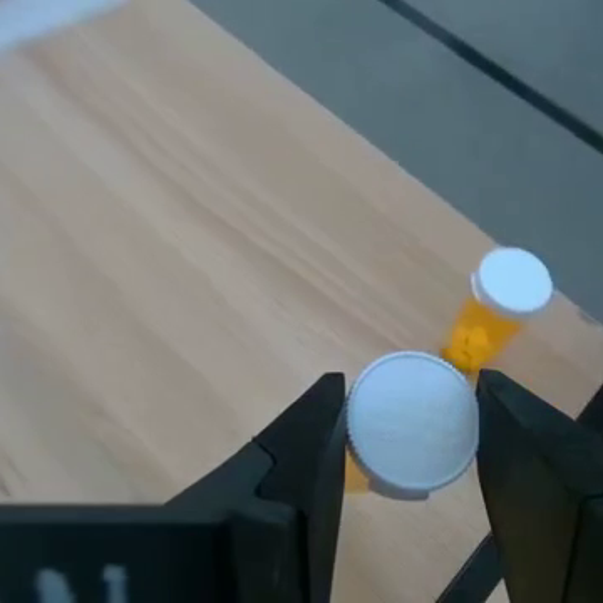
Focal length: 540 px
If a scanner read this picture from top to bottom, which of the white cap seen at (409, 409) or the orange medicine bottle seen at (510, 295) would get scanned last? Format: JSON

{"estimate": "the white cap"}

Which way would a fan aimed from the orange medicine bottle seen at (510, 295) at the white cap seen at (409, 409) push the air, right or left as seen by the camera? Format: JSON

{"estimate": "left"}

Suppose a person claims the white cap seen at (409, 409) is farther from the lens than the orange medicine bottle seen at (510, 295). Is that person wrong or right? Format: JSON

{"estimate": "wrong"}

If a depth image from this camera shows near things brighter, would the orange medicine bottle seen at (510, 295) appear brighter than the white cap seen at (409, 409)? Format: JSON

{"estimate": "no"}

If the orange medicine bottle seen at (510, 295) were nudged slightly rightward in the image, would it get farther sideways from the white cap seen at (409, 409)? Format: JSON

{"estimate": "yes"}

